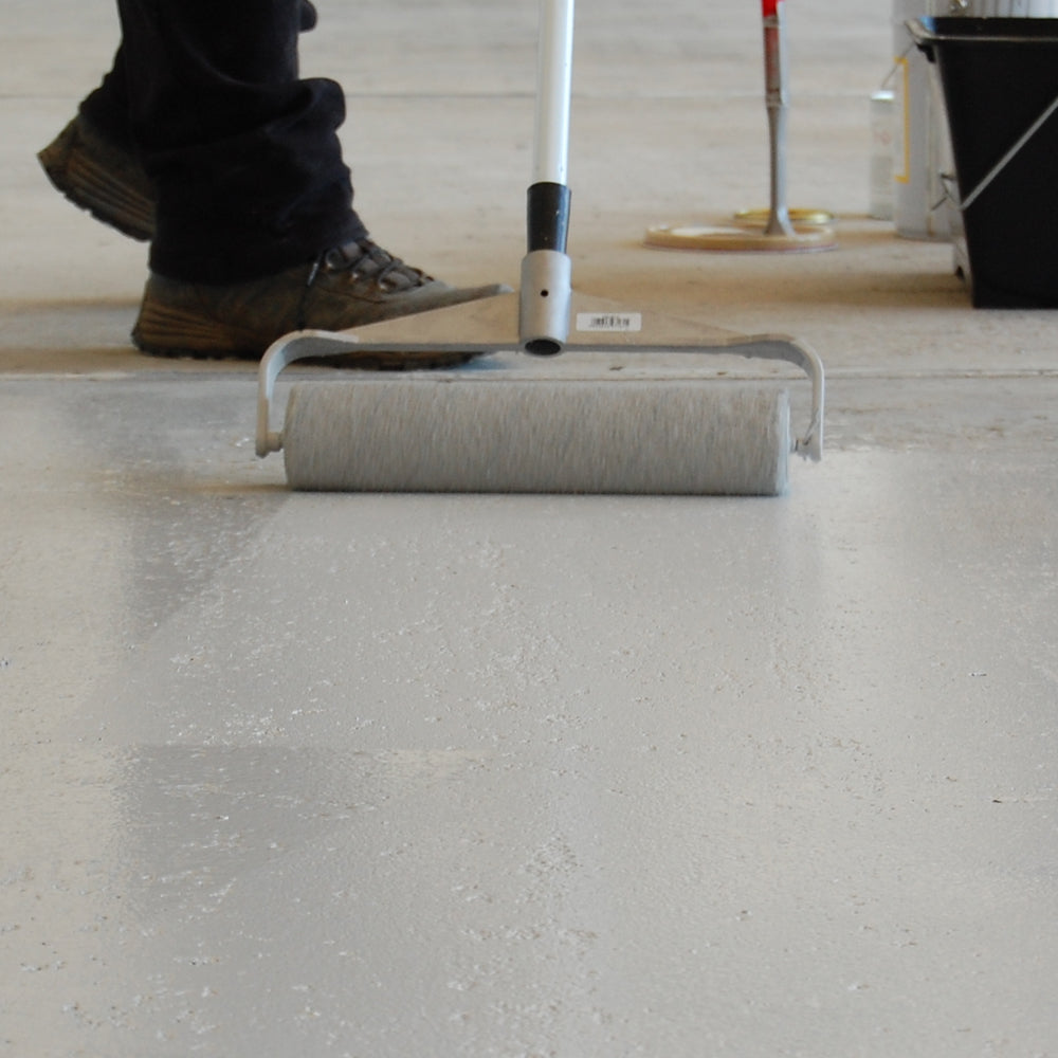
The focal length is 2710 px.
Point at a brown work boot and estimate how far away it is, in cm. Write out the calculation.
Pixel: (297, 306)
Edges: (135, 325), (507, 290)
Size in pixels = √((507 - 135)² + (325 - 290)²) = 374 px
Physical size ≈ 31.9 cm
Distance = focal length × physical size / size in pixels = 2710 × 31.9 / 374 = 231.1 cm
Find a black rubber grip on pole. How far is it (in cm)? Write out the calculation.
Pixel: (548, 217)
Edges: (547, 249), (549, 183)
Size in pixels = √((549 - 547)² + (249 - 183)²) = 66 px
Physical size ≈ 4.8 cm
Distance = focal length × physical size / size in pixels = 2710 × 4.8 / 66 = 197.1 cm
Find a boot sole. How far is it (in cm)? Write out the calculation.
Pixel: (247, 346)
Edges: (132, 333), (475, 359)
Size in pixels = √((475 - 132)² + (359 - 333)²) = 344 px
Physical size ≈ 29.7 cm
Distance = focal length × physical size / size in pixels = 2710 × 29.7 / 344 = 234.0 cm
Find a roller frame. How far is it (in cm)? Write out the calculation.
Pixel: (709, 346)
Edges: (265, 359), (823, 371)
Size in pixels = √((823 - 265)² + (371 - 359)²) = 558 px
Physical size ≈ 40.0 cm
Distance = focal length × physical size / size in pixels = 2710 × 40.0 / 558 = 194.3 cm
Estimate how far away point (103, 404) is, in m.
2.181
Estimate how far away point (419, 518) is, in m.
1.840
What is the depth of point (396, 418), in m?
1.874
